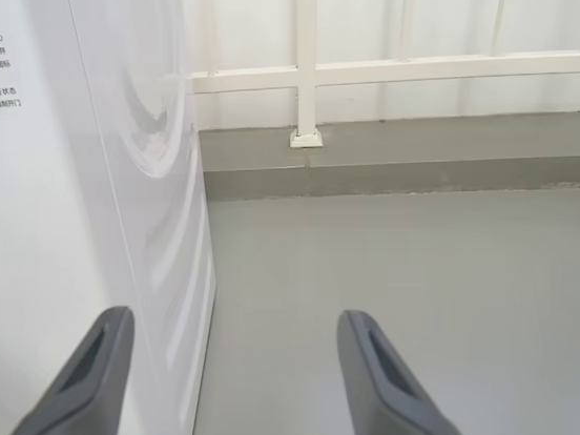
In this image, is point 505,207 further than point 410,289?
Yes

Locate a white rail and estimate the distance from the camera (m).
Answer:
(493, 61), 1.009 m

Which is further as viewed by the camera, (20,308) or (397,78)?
(397,78)

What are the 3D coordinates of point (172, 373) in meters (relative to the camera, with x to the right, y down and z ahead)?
(-0.113, 0.152, 0.485)

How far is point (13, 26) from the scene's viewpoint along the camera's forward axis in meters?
0.230

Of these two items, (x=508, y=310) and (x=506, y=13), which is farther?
(x=506, y=13)

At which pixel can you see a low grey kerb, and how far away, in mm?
(493,161), 1007 mm

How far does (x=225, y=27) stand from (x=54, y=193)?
77.9 cm

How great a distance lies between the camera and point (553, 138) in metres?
1.070

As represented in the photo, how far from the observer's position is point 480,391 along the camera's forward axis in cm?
62.4

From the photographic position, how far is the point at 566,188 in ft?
3.346

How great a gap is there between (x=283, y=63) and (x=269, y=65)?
0.027 metres

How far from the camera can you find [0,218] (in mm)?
283

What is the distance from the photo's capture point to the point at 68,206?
0.281 meters

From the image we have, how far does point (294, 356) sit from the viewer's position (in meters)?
0.678

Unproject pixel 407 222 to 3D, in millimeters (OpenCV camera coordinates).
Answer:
(205, 9, 942)

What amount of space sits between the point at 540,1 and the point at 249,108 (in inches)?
22.56

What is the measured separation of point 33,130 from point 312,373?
49.2cm

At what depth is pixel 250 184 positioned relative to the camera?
3.347ft
